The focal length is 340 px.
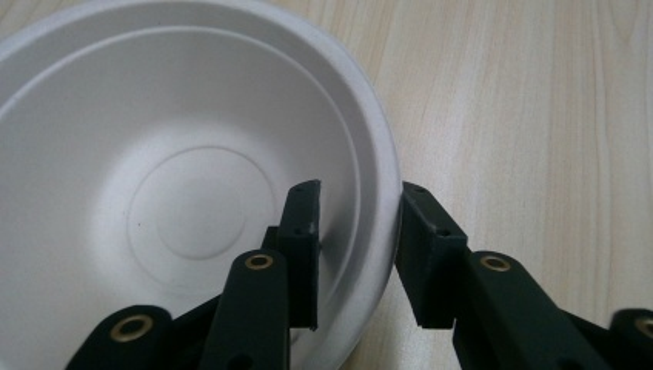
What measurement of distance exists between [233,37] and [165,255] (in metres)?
0.08

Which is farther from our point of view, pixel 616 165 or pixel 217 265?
pixel 616 165

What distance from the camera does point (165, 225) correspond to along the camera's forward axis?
0.13 metres

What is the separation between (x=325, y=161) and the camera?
0.12 metres

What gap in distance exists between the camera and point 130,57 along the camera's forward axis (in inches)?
4.67

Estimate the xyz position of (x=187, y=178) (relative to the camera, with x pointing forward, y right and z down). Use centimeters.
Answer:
(13.8, -5.8, -0.3)

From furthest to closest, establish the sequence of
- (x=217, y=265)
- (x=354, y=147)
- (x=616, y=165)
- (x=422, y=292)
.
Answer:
(x=616, y=165) > (x=217, y=265) > (x=354, y=147) > (x=422, y=292)

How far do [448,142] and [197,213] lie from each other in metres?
0.11

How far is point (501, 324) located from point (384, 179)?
48 millimetres

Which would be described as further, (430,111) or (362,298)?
(430,111)

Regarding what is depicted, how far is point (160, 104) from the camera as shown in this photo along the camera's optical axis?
132mm

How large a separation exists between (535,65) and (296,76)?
0.13 metres

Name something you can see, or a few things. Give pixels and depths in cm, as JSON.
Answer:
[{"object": "white paper bowl", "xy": [154, 191], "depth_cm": 13.6}]

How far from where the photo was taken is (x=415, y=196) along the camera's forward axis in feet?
0.28

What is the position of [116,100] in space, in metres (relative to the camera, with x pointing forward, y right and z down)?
(0.124, -0.079, -0.032)

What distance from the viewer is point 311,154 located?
12.3cm

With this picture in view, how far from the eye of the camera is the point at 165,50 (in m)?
0.12

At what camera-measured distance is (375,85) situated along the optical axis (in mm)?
158
